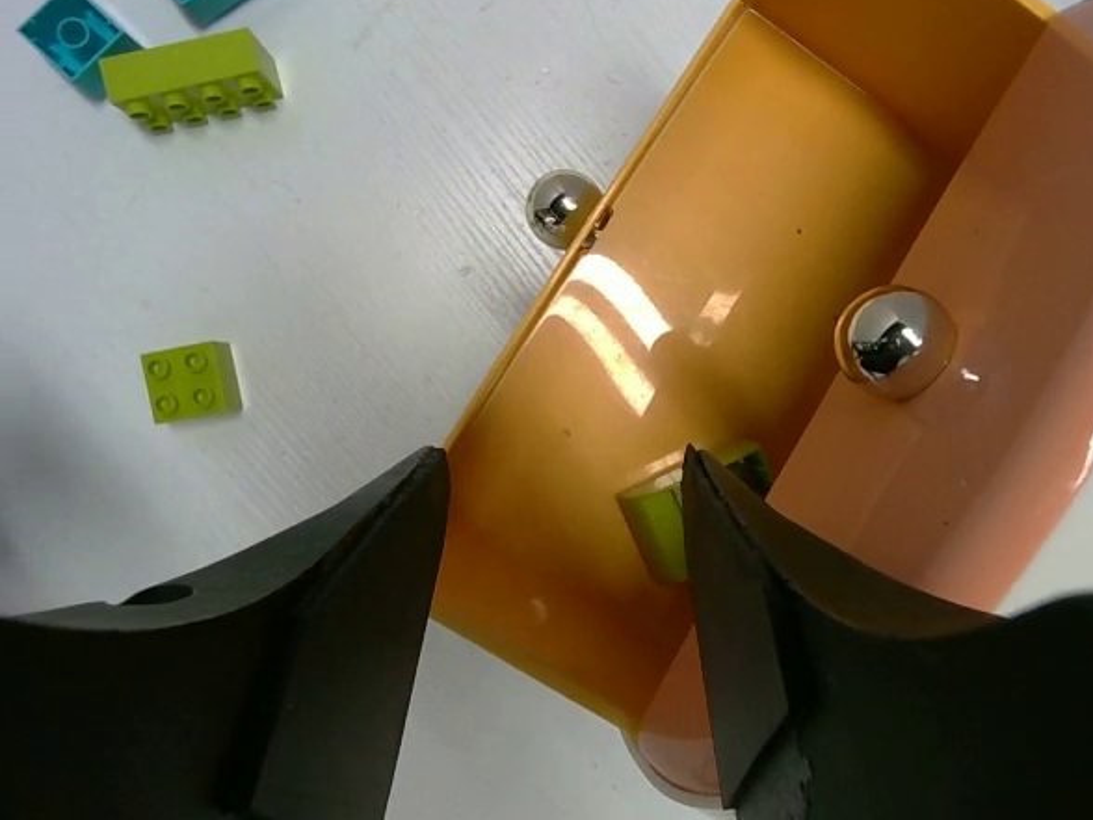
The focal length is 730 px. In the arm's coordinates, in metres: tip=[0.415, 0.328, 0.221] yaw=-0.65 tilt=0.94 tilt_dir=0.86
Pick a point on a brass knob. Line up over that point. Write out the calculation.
Brass knob: pixel (895, 335)
Where the gripper would land: (551, 446)
Error right in the image ≈ 0.063 m
Error up in the image ≈ 0.026 m
Image right, in the arm's axes = (cos(yaw), sin(yaw)) = (cos(-0.65), sin(-0.65)) = (0.796, -0.605)
Image up, in the arm's axes = (-sin(yaw), cos(yaw)) = (0.605, 0.796)
Move = error right × image right + error up × image up = 0.063 × (0.796, -0.605) + 0.026 × (0.605, 0.796) = (0.066, -0.017) m
Target = tip + move = (0.415, 0.328) + (0.066, -0.017) = (0.481, 0.311) m
Distance to move = √(0.066² + (-0.017)²) = 0.068 m
Already lined up (within 0.02 m)? 0.068 ≥ 0.02, so no
